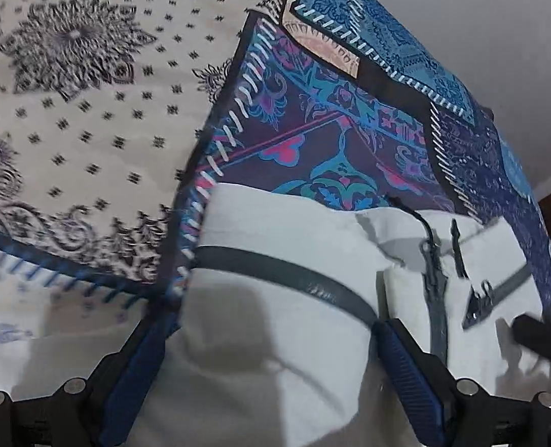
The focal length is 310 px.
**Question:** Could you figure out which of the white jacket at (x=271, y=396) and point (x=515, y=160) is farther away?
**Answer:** I think point (x=515, y=160).

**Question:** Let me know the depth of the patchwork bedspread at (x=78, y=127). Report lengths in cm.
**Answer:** I'd say 14.0 centimeters.

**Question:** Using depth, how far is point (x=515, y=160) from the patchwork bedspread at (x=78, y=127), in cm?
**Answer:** I get 49.2 centimeters.

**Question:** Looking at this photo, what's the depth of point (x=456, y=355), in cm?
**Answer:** It's roughly 11.5 centimeters from the lens.

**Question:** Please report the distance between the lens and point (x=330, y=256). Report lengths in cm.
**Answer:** The depth is 11.7 centimeters.

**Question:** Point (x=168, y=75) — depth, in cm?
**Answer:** About 17.0 centimeters.

